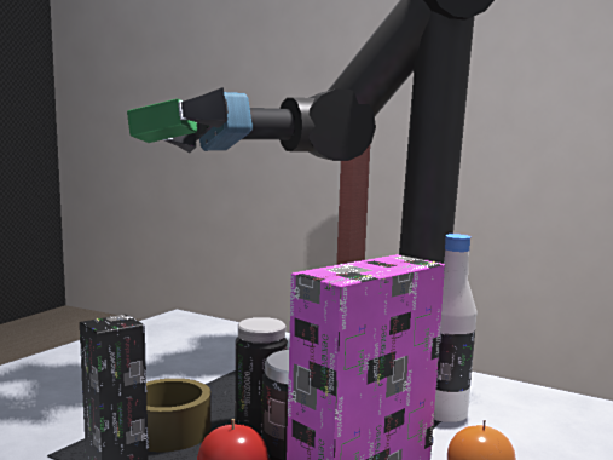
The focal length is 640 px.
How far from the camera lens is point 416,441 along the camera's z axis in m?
0.65

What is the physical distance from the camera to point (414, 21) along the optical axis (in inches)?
32.25

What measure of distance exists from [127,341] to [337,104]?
435mm

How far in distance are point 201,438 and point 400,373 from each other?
257 millimetres

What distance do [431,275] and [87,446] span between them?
0.36m

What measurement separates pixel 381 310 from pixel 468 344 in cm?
24.6

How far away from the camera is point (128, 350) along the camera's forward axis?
578 mm

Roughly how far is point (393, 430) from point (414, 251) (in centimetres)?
29.7

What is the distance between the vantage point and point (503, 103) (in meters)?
2.81

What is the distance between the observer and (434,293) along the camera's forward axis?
24.89 inches

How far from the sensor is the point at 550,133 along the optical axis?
8.989 feet

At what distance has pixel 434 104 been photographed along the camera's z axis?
2.694 ft

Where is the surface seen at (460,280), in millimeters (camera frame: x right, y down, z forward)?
(187, 61, 771)

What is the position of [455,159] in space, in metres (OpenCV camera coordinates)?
(0.195, -0.092, 0.837)

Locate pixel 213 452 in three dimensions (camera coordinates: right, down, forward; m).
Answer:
(-0.088, 0.209, 0.598)

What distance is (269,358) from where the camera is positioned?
26.13 inches

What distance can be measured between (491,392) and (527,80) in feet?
7.15

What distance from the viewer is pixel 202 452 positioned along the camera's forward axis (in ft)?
1.99
